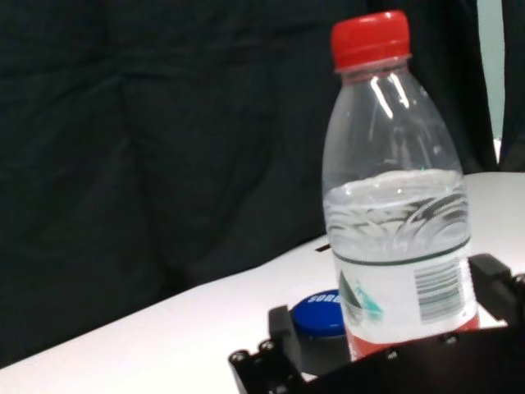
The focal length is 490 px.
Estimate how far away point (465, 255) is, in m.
0.21
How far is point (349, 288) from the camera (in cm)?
22.3
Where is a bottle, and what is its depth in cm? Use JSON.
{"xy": [396, 207], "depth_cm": 20.1}
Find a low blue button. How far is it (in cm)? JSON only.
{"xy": [317, 316], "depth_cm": 36.9}
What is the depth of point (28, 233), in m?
0.47
